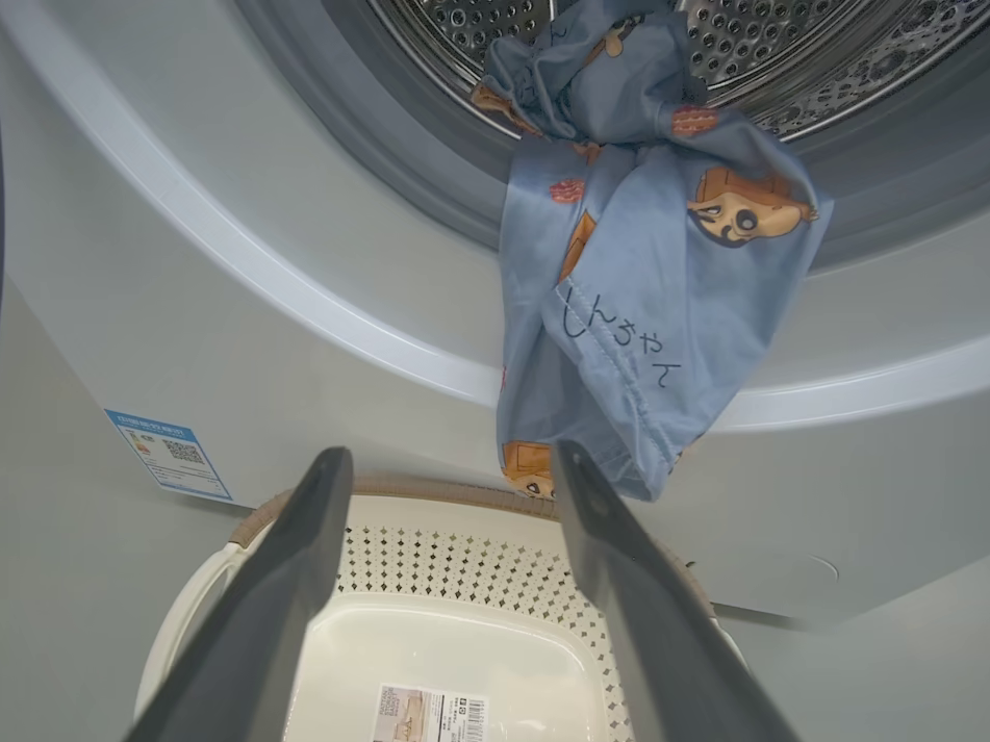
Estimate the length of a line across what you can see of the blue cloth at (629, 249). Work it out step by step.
True span ≈ 12.7 cm
Opposite edges: (499, 259), (822, 235)
Apparent span = √((822 − 499)² + (259 − 235)²) = 324 px
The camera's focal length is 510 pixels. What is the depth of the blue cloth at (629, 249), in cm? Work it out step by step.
Depth = focal length × true span ÷ apparent span = 510 × 12.7 ÷ 324 = 20.0 cm
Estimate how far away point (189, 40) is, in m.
0.19
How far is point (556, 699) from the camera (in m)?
0.37
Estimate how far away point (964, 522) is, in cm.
27.4
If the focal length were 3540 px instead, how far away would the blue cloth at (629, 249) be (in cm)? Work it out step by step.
Depth = focal length × true span ÷ apparent span = 3540 × 12.7 ÷ 324 = 138.8 cm
